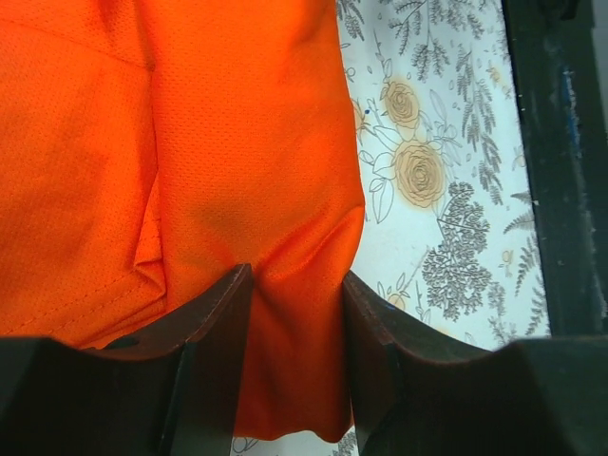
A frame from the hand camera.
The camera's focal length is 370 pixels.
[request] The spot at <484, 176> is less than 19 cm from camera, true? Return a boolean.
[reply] False
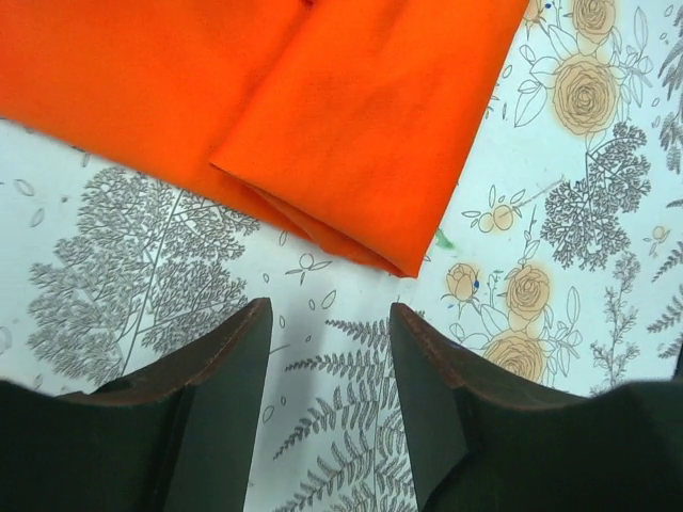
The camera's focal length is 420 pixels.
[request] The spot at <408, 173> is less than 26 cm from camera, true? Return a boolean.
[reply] True
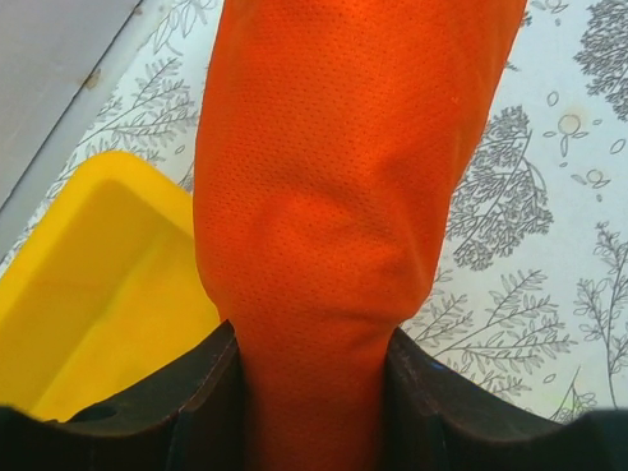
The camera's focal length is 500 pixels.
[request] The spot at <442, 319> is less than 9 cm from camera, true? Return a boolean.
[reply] False
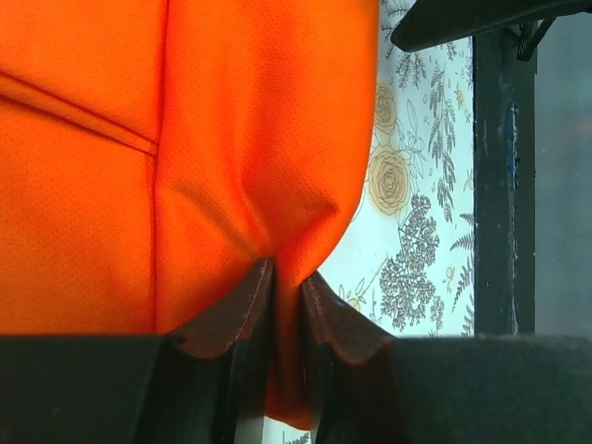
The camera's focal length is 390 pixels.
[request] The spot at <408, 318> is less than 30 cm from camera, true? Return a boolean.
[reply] True
